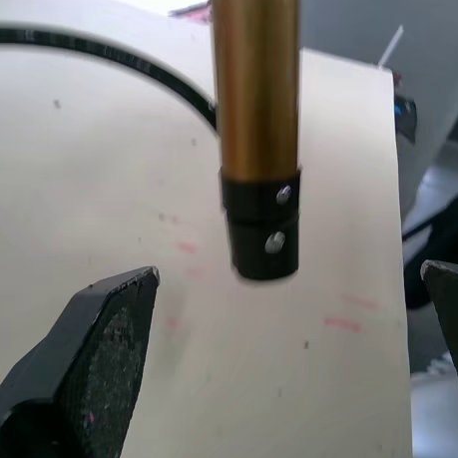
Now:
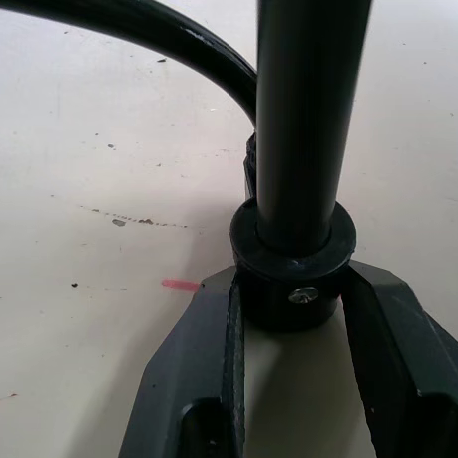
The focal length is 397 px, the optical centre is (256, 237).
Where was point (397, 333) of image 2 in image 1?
on the gripper
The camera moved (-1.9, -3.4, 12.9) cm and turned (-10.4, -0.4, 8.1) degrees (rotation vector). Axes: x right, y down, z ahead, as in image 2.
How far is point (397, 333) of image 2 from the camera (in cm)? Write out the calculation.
In image 1: it moves with the camera, so can't triangulate
Estimated depth ≈ 6.7 cm
